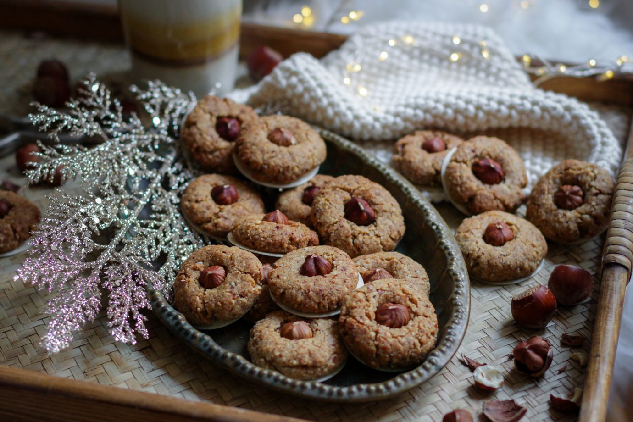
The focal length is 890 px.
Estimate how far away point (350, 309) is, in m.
0.417
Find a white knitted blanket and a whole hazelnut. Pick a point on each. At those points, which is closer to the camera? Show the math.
White knitted blanket: at (436, 94), depth ≈ 56.4 cm
Whole hazelnut: at (534, 308), depth ≈ 45.0 cm
Comparison: 45.0 < 56.4
Closer: whole hazelnut
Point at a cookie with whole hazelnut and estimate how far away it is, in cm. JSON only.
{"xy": [297, 346], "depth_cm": 41.0}
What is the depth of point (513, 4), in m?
0.711
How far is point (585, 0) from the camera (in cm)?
71.6
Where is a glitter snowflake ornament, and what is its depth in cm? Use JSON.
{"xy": [111, 211], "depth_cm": 46.7}
